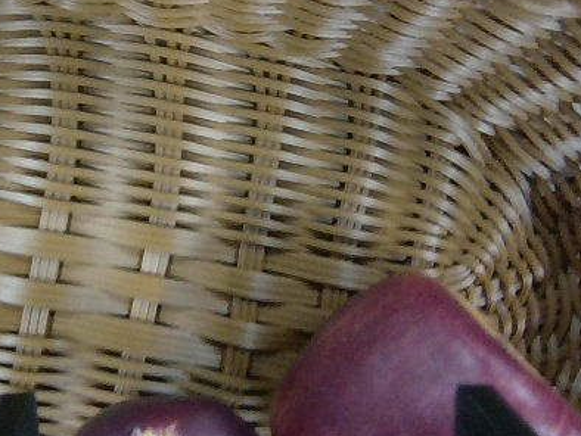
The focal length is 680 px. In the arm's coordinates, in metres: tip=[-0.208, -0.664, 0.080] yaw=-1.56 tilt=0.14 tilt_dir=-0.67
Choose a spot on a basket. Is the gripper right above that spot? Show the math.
Basket: pixel (95, 95)
Where the gripper would land: (212, 340)
Offset right in the picture ~ -0.037 m
Offset up in the picture ~ 0.080 m
Picture right, in the arm's axes = (cos(yaw), sin(yaw)) = (cos(-1.56), sin(-1.56)) = (0.011, -1.000)
Picture up, in the arm's axes = (-sin(yaw), cos(yaw)) = (1.000, 0.011)
Move = offset right * picture right + offset up * picture up = -0.037 * (0.011, -1.000) + 0.080 * (1.000, 0.011) = (0.080, 0.038) m
New position = tip + move = (-0.208, -0.664) + (0.080, 0.038) = (-0.128, -0.626) m
Distance to move = sqrt(0.080**2 + 0.038**2) = 0.089 m
Lined up (within 0.02 m)? 0.089 >= 0.02, so no
